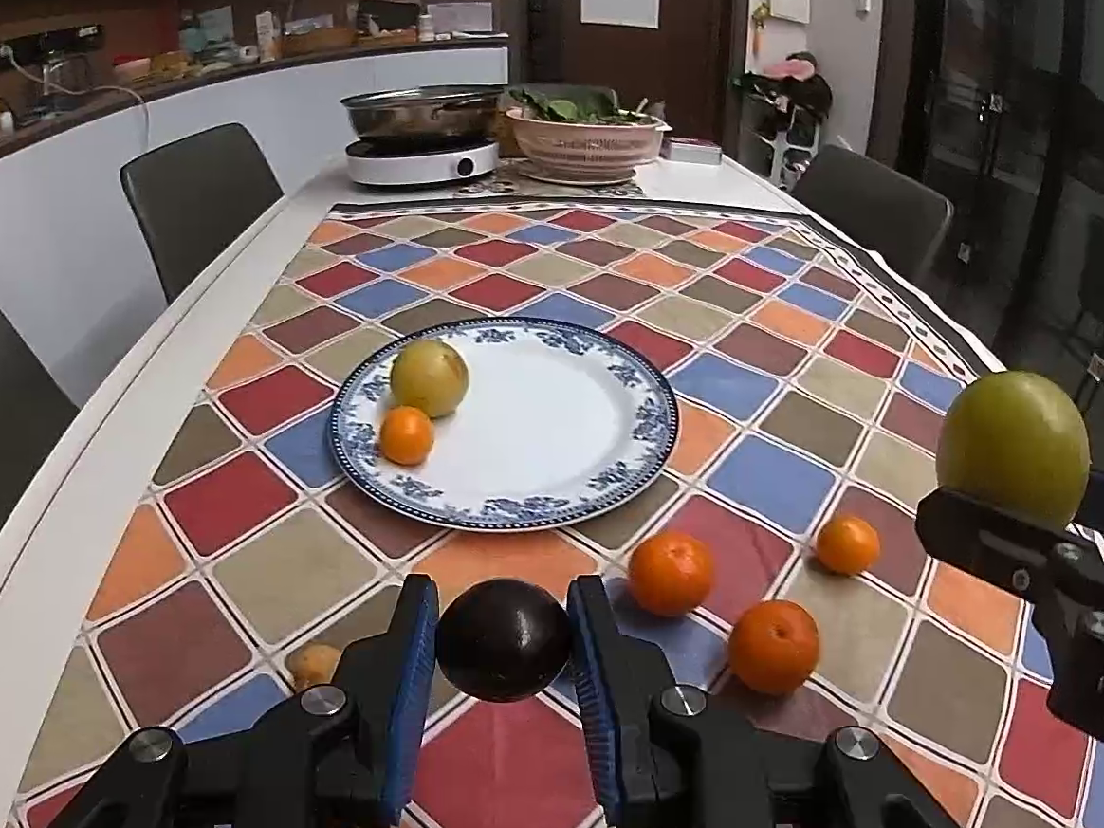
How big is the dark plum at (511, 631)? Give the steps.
Actual span ≈ 2.5 cm
Edges: (457, 687), (550, 593)
Apparent span = √((550 - 457)² + (687 - 593)²) = 132 px
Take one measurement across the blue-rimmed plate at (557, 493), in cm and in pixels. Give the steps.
Actual span ≈ 21.4 cm
Edges: (327, 425), (678, 425)
Apparent span = 678 - 327 = 351 px
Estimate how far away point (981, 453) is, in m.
0.108
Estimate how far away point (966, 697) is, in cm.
19.6
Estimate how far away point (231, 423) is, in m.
0.373
